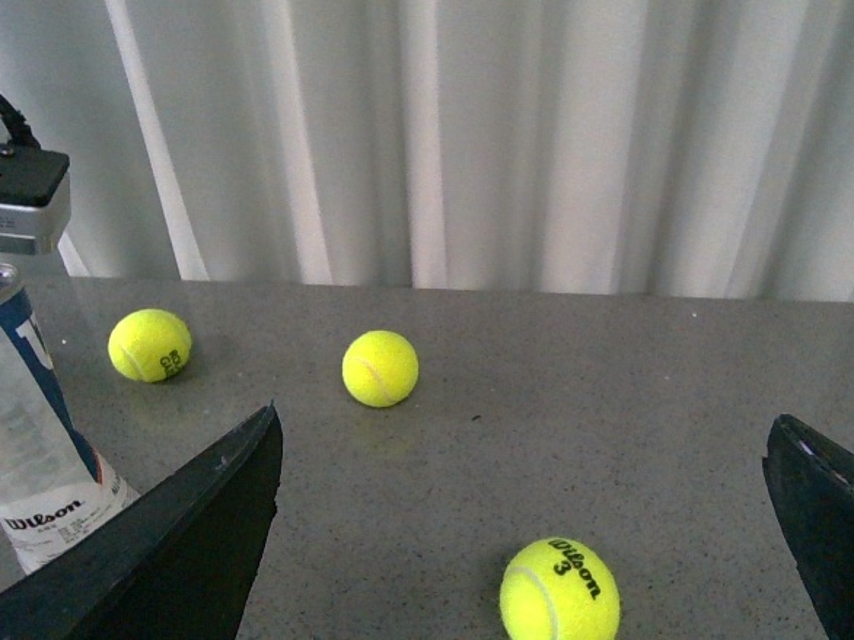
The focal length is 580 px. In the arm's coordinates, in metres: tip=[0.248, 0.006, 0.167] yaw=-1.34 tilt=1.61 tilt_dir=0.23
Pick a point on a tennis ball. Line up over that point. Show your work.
Tennis ball: at (558, 595)
Where the gripper would land: below the picture
Offset right in the picture ≈ 0.035 m
Offset up in the picture ≈ 0.123 m
Picture right, in the arm's axes = (cos(yaw), sin(yaw)) = (cos(-1.34), sin(-1.34)) = (0.229, -0.973)
Picture up, in the arm's axes = (-sin(yaw), cos(yaw)) = (0.973, 0.229)
Move = offset right × picture right + offset up × picture up = 0.035 × (0.229, -0.973) + 0.123 × (0.973, 0.229) = (0.128, -0.006) m
Goal = tip + move = (0.248, 0.006) + (0.128, -0.006) = (0.376, 0.000) m
Distance to move = √(0.128² + (-0.006)²) = 0.128 m
Lined up to begin with (within 0.02 m)? 0.128 ≥ 0.02, so no
